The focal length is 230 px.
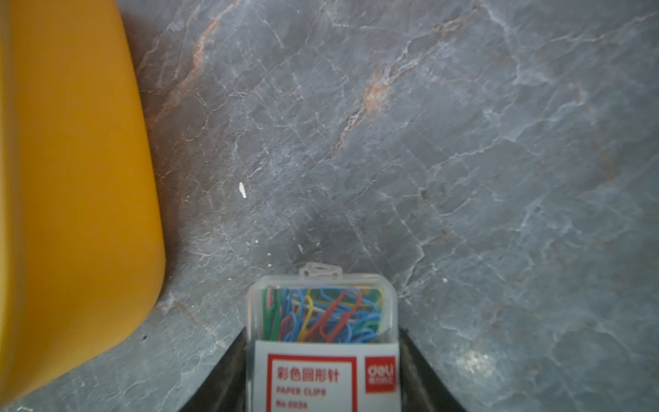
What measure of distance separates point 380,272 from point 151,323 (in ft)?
0.446

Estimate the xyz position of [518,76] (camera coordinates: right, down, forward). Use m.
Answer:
(0.088, -0.054, 0.103)

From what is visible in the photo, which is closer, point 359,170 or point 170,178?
point 359,170

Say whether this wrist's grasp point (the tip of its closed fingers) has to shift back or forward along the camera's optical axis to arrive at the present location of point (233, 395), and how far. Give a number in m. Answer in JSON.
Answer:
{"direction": "back", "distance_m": 0.026}

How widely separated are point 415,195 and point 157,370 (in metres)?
0.170

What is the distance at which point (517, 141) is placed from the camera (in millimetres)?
101

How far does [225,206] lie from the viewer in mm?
131

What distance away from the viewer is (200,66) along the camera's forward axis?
14.3cm

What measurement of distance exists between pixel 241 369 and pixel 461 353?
0.091 meters

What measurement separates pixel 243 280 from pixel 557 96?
0.168 metres

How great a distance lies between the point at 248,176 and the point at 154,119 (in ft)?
0.254

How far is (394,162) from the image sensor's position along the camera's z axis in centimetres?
11.2

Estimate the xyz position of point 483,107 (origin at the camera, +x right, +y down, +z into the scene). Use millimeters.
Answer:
(74, -42, 106)

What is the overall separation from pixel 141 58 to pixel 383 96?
16.1 cm

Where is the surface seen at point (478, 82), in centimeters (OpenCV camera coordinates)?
(7.2, -5.3, 10.7)

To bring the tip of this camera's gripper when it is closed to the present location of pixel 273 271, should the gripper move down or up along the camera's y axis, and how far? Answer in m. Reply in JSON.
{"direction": "up", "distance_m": 0.018}

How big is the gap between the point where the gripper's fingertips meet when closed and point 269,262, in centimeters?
4.6

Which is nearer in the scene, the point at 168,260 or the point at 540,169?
the point at 540,169

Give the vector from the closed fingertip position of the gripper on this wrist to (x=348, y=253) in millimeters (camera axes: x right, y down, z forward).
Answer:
(12, -28, 19)

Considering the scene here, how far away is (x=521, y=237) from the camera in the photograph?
0.099m

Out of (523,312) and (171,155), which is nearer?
(523,312)

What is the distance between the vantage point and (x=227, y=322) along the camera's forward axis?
0.412 ft

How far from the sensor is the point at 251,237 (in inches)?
4.97

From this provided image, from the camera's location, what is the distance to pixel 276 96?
0.129 metres

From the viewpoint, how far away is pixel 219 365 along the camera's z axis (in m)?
0.071
